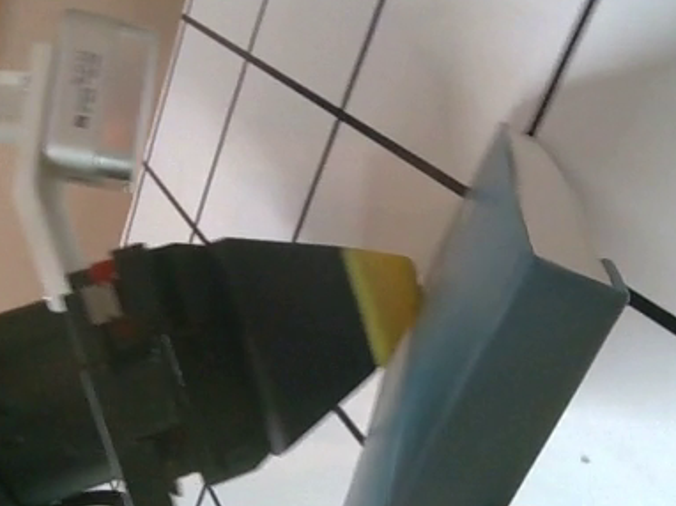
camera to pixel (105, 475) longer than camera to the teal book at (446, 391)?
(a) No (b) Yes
(b) Yes
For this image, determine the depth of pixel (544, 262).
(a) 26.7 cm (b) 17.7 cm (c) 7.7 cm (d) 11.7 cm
(c) 7.7 cm
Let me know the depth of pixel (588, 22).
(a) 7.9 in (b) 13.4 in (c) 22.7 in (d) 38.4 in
(a) 7.9 in
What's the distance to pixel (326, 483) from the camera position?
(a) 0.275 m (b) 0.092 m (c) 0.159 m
(a) 0.275 m
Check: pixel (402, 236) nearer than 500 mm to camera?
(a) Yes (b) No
(a) Yes
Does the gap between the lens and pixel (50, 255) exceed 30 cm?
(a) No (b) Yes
(a) No
